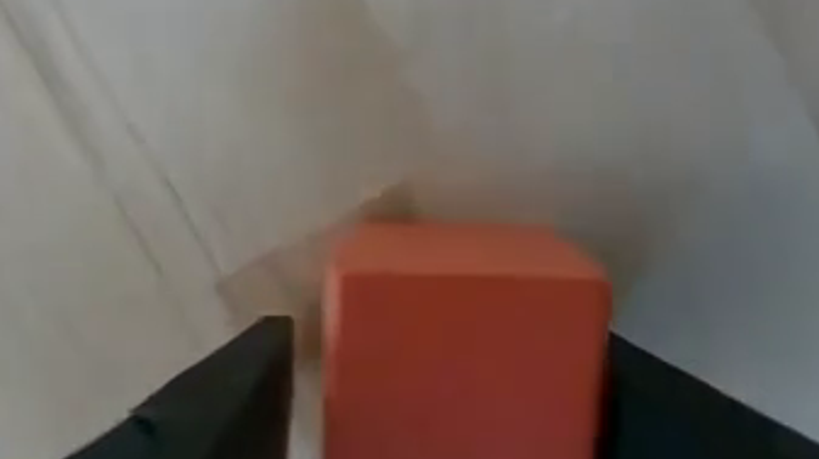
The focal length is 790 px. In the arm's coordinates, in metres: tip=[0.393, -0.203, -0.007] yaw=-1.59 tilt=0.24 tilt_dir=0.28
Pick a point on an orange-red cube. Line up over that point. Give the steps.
Orange-red cube: at (460, 411)
Spot straight below the gripper: (437, 357)
Gap right in the image ≈ 0.002 m
Gap up in the image ≈ 0.002 m
Image right, in the arm's axes = (cos(yaw), sin(yaw)) = (cos(-1.59), sin(-1.59)) = (-0.019, -1.000)
Image up, in the arm's axes = (-sin(yaw), cos(yaw)) = (1.000, -0.019)
Move = gap right · image right + gap up · image up = 0.002 · (-0.019, -1.000) + 0.002 · (1.000, -0.019) = (0.002, -0.002) m
New position = tip + move = (0.393, -0.203) + (0.002, -0.002) = (0.395, -0.205) m
Distance to move = √(0.002² + (-0.002)²) = 0.003 m
Lined up before the move (within 0.02 m)? 0.003 < 0.02, so yes
